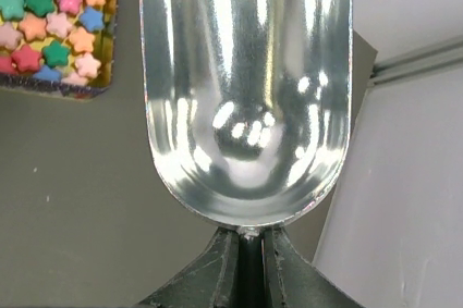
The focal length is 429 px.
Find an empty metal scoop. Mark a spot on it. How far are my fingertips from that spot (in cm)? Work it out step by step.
Where the fingertips would meet: pixel (255, 226), depth: about 14.9 cm
Empty metal scoop: pixel (245, 67), depth: about 12.6 cm
Ahead = object depth - fingertip depth = 12.6 - 14.9 = -2.3 cm
Right of the fingertips: about -0.2 cm
Down from the fingertips: about -5.0 cm
Straight-line distance = sqrt(ahead^2 + right^2 + down^2) = sqrt((-2.3)^2 + (-0.2)^2 + (-5.0)^2) = 5.5 cm
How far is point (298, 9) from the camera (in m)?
0.12
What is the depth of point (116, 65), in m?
0.44
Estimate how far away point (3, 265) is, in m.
0.37
